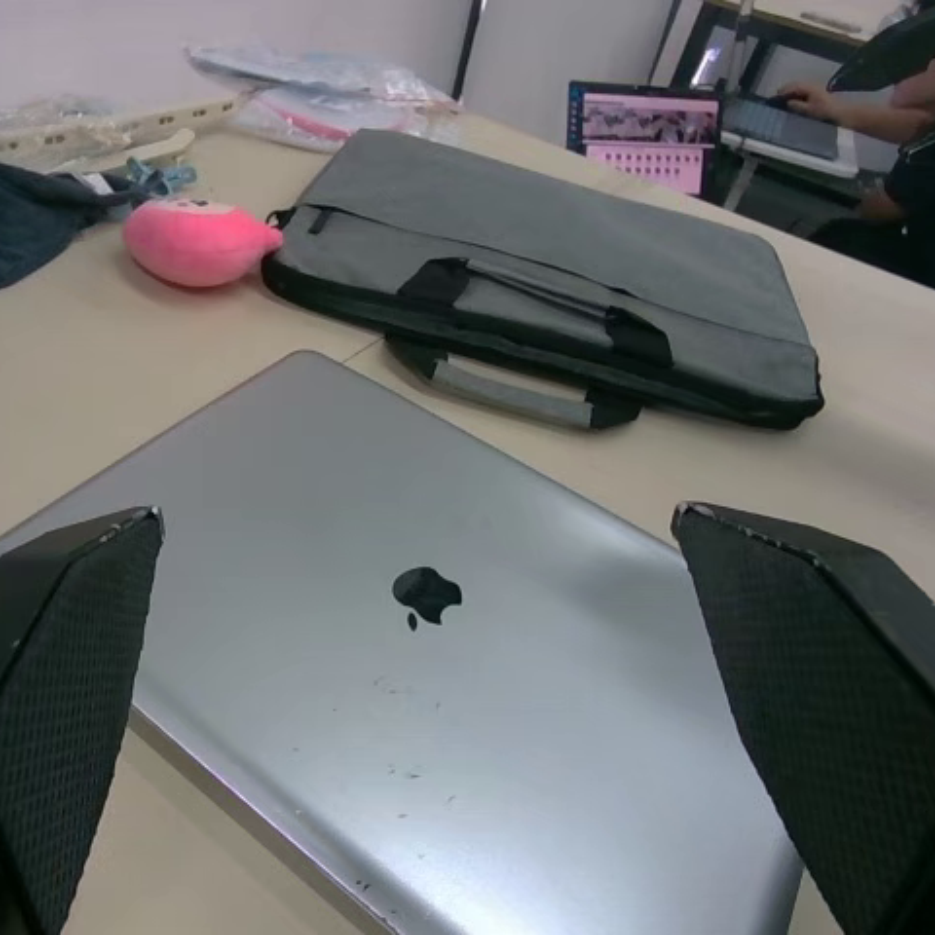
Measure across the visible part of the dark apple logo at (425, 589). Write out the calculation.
Real size ≈ 2.7 cm
Edge pixels: (416, 568), (441, 621)
Apparent size = √((441 - 416)² + (621 - 568)²) = 59 px
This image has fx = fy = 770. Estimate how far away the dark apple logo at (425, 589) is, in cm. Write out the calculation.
Depth = focal length · real size / apparent size = 770 · 2.7 / 59 = 35.2 cm
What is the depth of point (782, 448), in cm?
46.6
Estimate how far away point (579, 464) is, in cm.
42.4
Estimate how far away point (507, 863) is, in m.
0.253
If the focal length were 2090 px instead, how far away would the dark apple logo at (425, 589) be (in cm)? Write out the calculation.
Depth = focal length · real size / apparent size = 2090 · 2.7 / 59 = 95.6 cm
